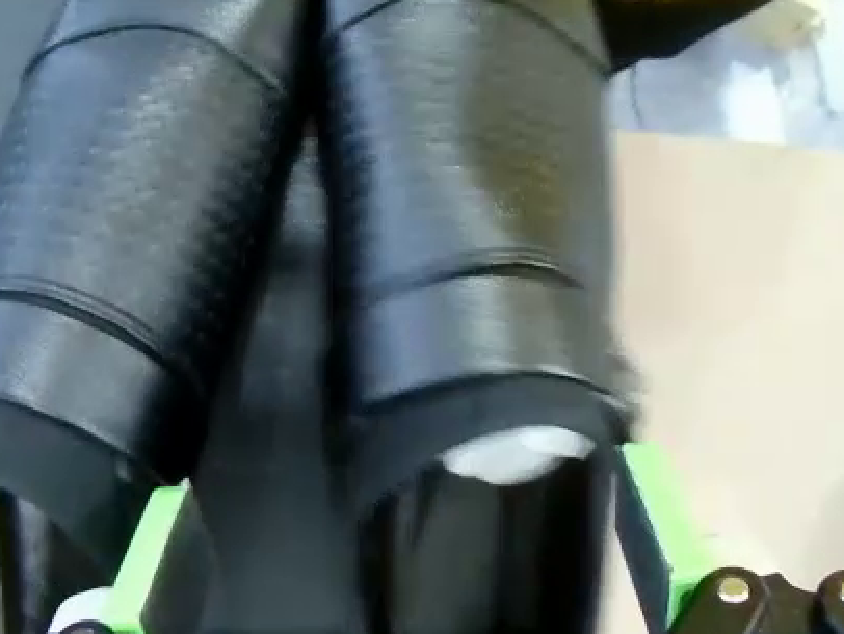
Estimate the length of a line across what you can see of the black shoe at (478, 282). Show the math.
Actual size ~ 6.3 cm
Edge pixels: (336, 289), (610, 276)
Apparent size = sqrt((610 - 336)**2 + (289 - 276)**2) = 274 px
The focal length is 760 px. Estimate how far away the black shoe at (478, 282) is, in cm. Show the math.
Distance = focal length * actual size / apparent size = 760 * 6.3 / 274 = 17.5 cm
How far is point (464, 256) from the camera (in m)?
0.16
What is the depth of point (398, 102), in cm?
17.8
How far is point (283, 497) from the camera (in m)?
0.24
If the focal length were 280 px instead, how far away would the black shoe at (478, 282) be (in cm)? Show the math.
Distance = focal length * actual size / apparent size = 280 * 6.3 / 274 = 6.4 cm
